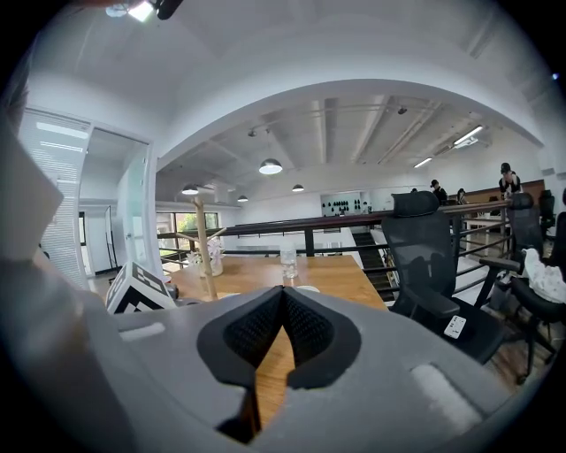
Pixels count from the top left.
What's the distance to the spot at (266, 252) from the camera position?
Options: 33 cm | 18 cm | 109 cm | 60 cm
109 cm

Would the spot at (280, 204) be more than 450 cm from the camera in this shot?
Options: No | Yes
Yes

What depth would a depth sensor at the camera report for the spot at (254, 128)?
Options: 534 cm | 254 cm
254 cm

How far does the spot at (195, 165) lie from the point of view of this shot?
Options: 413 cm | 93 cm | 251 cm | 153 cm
413 cm

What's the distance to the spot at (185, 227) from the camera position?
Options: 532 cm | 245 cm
532 cm

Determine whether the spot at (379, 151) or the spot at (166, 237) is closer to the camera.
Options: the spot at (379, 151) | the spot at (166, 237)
the spot at (166, 237)

